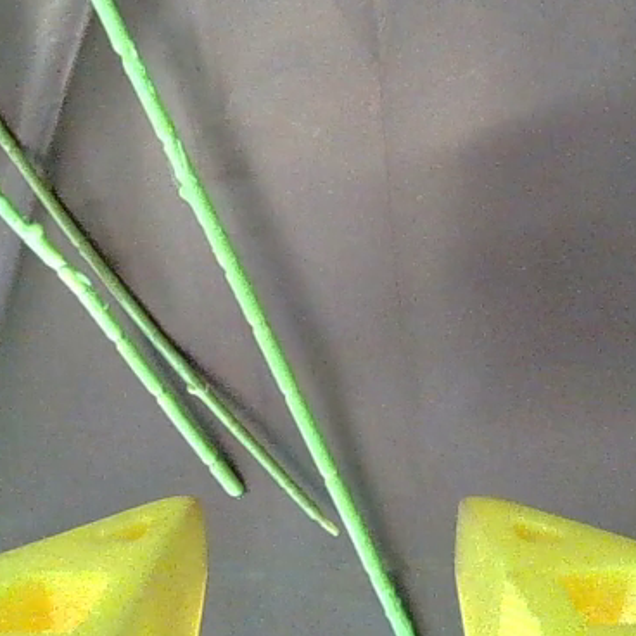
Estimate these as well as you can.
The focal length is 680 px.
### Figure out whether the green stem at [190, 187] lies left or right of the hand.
left

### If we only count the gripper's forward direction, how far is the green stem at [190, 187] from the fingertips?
about 0.106 metres

